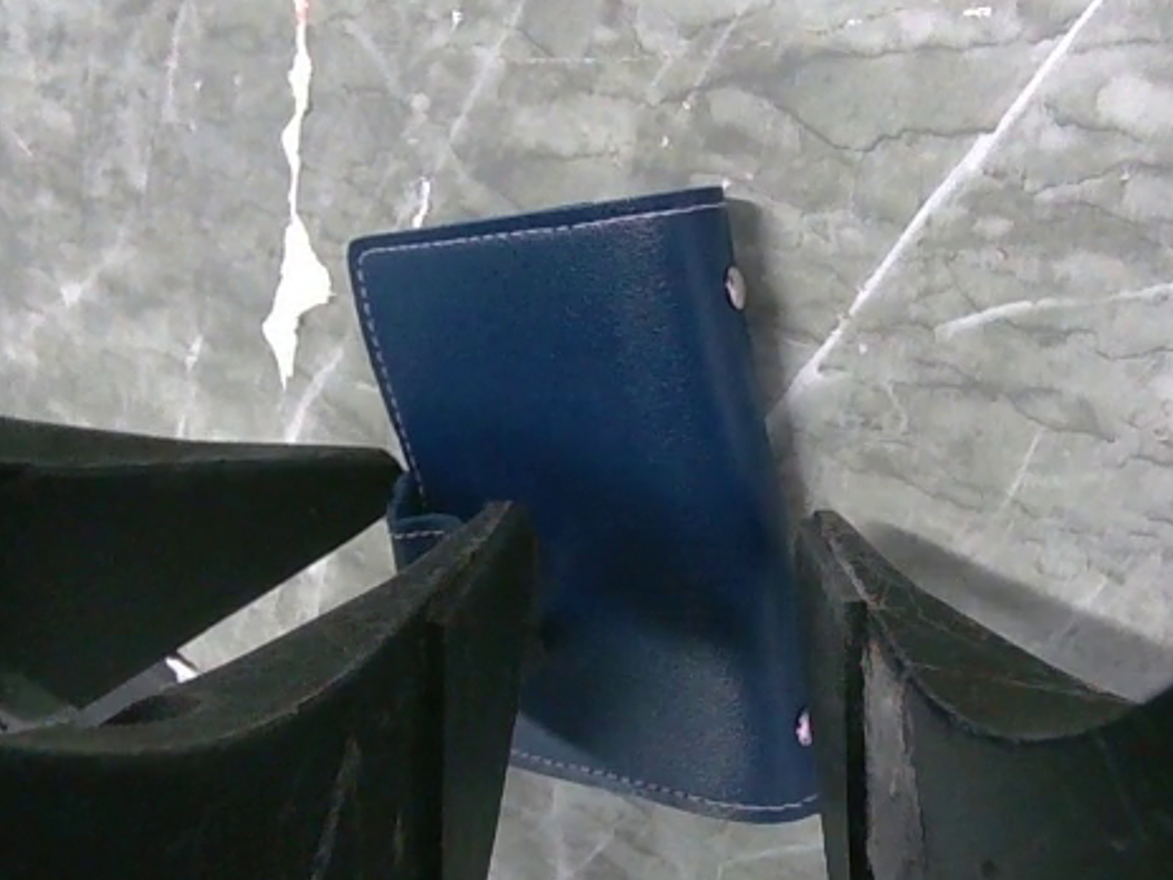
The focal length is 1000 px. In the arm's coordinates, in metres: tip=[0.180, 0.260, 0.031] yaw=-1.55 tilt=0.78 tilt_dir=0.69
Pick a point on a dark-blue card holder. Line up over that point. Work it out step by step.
Dark-blue card holder: pixel (562, 350)
Where the gripper would land: (697, 507)
Gap right in the picture ≈ -0.024 m
Gap up in the picture ≈ 0.022 m
Picture right, in the arm's axes = (cos(yaw), sin(yaw)) = (cos(-1.55), sin(-1.55)) = (0.021, -1.000)
Picture up, in the arm's axes = (-sin(yaw), cos(yaw)) = (1.000, 0.021)
Move = gap right · picture right + gap up · picture up = -0.024 · (0.021, -1.000) + 0.022 · (1.000, 0.021) = (0.021, 0.024) m
Goal = tip + move = (0.180, 0.260) + (0.021, 0.024) = (0.201, 0.284) m
Length of the move = √(0.021² + 0.024²) = 0.032 m
Lined up to begin with (within 0.02 m)? 0.032 ≥ 0.02, so no
